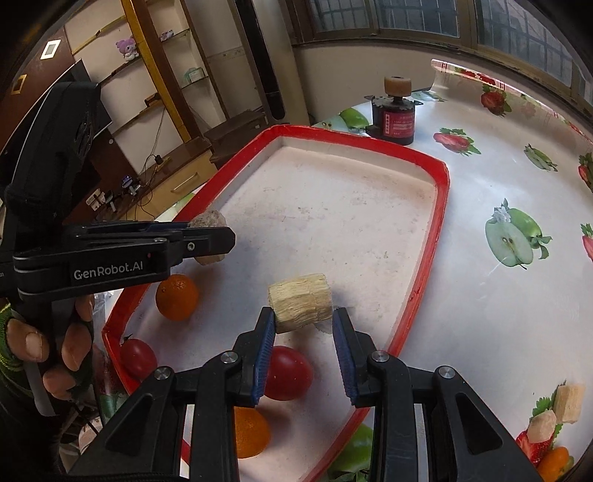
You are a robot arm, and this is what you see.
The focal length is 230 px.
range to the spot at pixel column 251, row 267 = 0.18 metres
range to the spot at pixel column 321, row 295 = 0.12 metres
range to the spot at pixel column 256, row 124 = 1.25 metres
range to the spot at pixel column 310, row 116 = 1.88 metres
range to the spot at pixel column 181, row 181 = 1.41 metres
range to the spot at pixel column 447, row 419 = 0.04 metres
